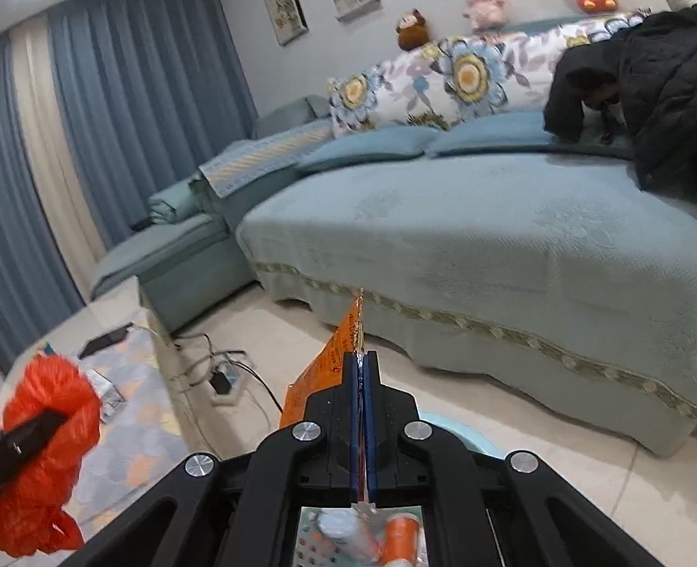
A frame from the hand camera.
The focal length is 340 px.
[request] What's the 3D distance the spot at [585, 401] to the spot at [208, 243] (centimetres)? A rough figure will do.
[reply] 151 cm.
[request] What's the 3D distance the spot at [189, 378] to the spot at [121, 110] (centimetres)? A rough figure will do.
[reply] 204 cm.
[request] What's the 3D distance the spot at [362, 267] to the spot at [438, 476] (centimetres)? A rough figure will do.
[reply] 77 cm.
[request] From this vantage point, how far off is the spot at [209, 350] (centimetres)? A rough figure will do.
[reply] 127 cm.
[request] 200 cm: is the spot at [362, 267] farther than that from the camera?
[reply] No.
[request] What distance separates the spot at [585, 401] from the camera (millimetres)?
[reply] 505 mm.
